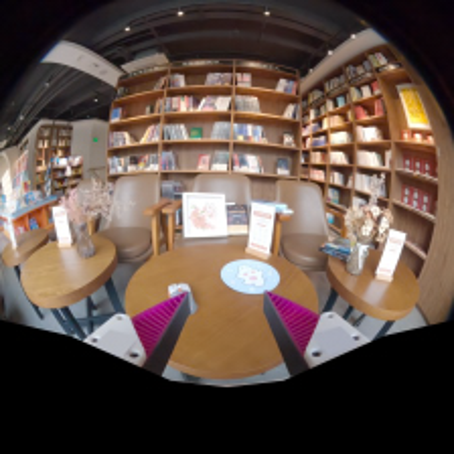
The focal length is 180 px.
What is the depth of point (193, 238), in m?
1.082
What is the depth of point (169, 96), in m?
1.756
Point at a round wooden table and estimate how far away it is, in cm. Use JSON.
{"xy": [213, 305], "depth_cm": 43.9}
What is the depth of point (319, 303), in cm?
109.7
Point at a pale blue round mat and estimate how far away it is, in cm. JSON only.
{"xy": [250, 276], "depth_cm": 57.1}
